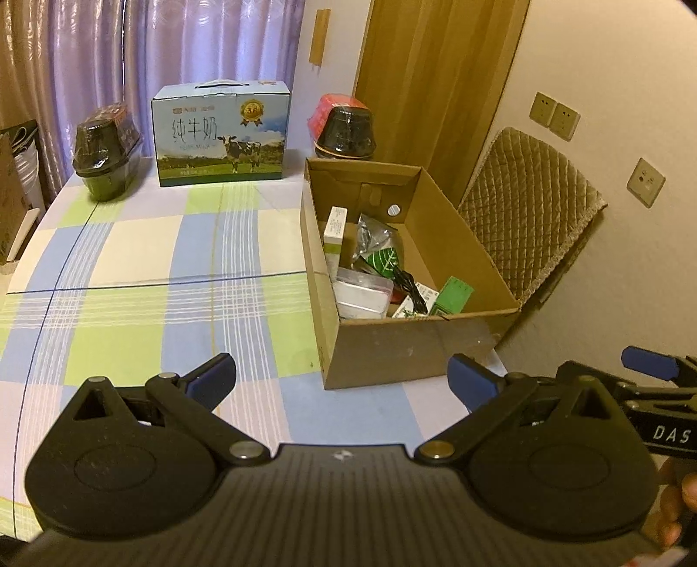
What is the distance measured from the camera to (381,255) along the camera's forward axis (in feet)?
1.542

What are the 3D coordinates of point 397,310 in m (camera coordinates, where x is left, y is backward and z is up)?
(-0.072, -0.423, -0.043)

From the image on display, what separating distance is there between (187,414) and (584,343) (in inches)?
37.86

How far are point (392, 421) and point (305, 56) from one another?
4.349ft

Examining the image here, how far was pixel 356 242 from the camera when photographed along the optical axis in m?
0.547

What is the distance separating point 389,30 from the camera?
25.02 inches

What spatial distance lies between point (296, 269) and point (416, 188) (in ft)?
0.874

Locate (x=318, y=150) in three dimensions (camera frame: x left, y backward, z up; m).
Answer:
(0.051, -0.642, 0.265)

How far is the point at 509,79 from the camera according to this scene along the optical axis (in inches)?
31.54

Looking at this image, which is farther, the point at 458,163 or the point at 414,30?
the point at 458,163

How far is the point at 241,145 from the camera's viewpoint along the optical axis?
59.9 cm

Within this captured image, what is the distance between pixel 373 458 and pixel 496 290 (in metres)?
0.361

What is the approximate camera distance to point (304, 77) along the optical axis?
1.157 meters

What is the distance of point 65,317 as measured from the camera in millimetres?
349

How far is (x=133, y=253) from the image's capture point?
1.520 feet

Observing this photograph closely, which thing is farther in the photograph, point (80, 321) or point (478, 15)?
point (478, 15)

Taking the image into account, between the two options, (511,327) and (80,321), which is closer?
(80,321)

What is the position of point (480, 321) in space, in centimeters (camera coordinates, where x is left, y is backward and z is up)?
(-14.4, -31.9, -4.5)

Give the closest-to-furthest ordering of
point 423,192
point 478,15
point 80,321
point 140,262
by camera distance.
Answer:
point 80,321 → point 140,262 → point 423,192 → point 478,15

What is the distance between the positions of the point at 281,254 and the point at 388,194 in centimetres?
22.2

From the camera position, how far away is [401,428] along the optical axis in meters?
0.345

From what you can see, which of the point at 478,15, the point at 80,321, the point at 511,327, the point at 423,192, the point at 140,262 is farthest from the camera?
the point at 511,327

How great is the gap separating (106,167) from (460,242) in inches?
25.49
